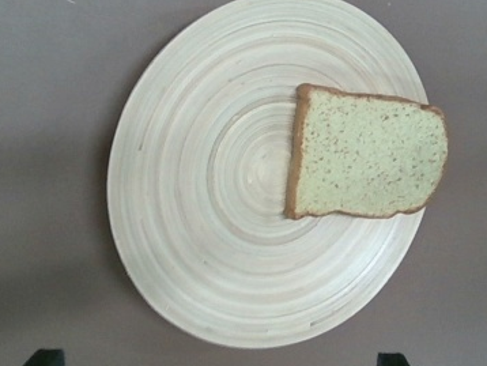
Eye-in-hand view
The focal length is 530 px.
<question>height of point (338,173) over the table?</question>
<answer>3.3 cm.</answer>
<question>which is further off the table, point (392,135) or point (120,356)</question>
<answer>Point (392,135).</answer>
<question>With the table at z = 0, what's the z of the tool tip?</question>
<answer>26.7 cm.</answer>
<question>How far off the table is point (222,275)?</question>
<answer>1.6 cm.</answer>
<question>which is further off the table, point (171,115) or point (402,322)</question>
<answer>Point (171,115).</answer>
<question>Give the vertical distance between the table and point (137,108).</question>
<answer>3.3 cm.</answer>
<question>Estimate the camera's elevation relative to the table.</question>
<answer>40.5 cm.</answer>
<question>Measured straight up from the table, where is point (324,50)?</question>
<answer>2.5 cm.</answer>
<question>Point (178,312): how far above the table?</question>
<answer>2.8 cm.</answer>
